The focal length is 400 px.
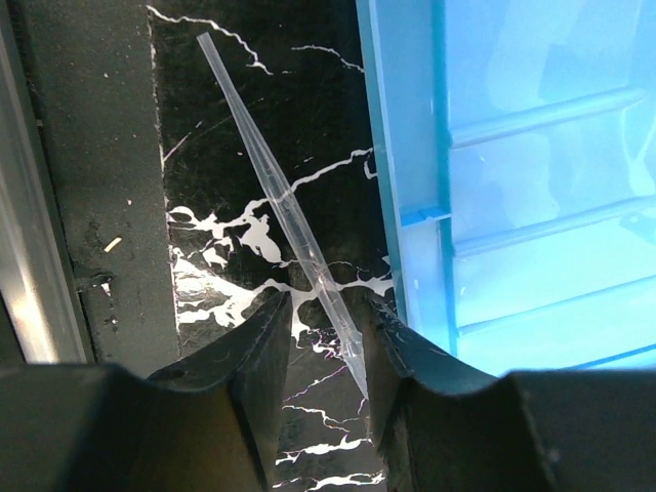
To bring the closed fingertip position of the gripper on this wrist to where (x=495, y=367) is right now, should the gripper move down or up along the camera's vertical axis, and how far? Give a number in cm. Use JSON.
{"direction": "down", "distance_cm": 3.5}

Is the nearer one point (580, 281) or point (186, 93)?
point (186, 93)

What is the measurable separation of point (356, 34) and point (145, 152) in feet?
0.250

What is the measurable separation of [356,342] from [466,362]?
54 mm

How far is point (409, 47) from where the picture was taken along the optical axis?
0.354ft

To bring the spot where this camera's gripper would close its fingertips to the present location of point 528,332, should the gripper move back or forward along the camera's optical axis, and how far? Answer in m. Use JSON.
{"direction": "forward", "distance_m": 0.025}

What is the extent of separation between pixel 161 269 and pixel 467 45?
0.129 meters

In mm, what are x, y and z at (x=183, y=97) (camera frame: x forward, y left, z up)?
(109, 40, 42)

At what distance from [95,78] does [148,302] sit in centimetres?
8.4

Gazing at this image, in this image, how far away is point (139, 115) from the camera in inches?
4.89

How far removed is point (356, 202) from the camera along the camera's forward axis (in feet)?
0.445

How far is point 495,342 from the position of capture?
0.174 m

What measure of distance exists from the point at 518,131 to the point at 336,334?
10.0cm

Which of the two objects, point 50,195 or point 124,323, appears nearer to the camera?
point 50,195

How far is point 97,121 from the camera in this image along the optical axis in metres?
0.123

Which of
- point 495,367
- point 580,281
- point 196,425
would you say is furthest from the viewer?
point 495,367

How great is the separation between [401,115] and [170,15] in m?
0.066

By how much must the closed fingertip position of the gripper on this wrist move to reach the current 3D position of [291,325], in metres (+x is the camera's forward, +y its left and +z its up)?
(0.007, 0.013, -0.010)

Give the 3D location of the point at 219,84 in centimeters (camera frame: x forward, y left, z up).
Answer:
(10.9, 3.0, 4.5)

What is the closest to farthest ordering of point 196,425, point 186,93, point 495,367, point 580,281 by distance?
1. point 196,425
2. point 186,93
3. point 580,281
4. point 495,367

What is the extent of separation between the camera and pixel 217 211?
0.420 feet

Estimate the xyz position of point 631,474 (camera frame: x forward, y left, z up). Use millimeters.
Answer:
(29, -22, -17)

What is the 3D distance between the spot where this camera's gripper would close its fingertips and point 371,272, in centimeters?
2.1

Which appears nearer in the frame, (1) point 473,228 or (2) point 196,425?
(2) point 196,425

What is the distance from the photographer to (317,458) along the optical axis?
20.8 centimetres

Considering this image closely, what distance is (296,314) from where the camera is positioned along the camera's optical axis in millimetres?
156

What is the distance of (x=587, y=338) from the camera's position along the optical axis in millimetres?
183
